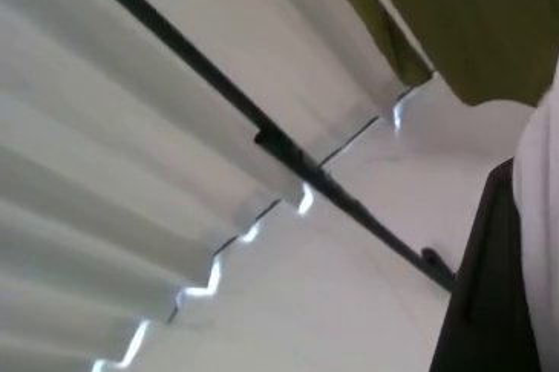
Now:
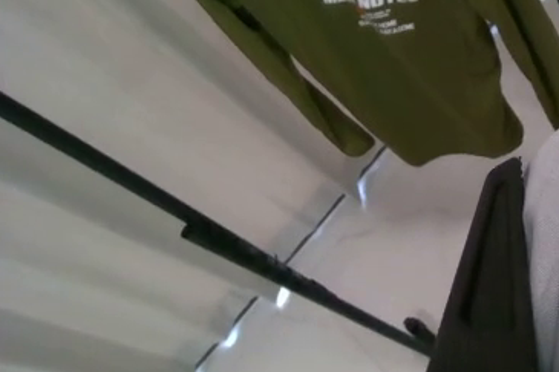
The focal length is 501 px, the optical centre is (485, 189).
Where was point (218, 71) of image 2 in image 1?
out of view
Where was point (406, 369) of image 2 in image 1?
[419, 297]
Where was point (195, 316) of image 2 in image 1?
[221, 207]
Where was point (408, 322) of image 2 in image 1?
[425, 252]
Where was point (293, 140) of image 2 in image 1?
[339, 54]
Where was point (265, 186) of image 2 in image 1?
[305, 95]
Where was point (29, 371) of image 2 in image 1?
[70, 230]
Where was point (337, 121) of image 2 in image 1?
[403, 51]
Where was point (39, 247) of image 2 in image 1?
[89, 116]
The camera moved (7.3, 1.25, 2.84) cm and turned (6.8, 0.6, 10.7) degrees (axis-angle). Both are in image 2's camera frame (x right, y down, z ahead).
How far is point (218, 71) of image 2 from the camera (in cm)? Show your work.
In image 1: out of view, so can't triangulate
Estimated depth ~ 131.5 cm
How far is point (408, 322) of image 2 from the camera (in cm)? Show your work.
In image 1: (425, 252)
Lens distortion: small
Corrected for the turn = (425, 252) rotated by (-6.8, -0.6, -10.7) degrees = (437, 324)
Shift in x = 437 - 408 = 29 px
Pixels from centre = 437 - 485 = -48 px
Depth = (focal length * move right - pixels from centre * move ahead) / shift = (501 * 7.3 - (-48) * 2.84) / 29 = (3657.3 - (-136.32)) / 29 = 3793.62 / 29 = 130.8 cm
